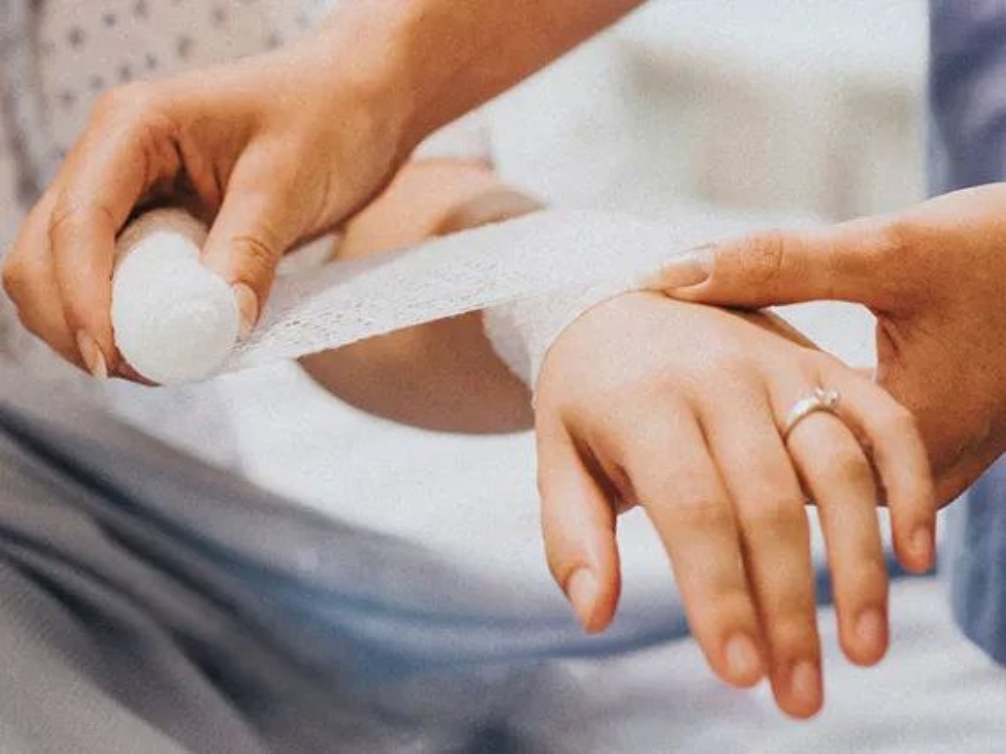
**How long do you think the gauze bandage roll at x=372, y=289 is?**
165mm

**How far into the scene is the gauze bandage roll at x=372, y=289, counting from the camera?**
463mm

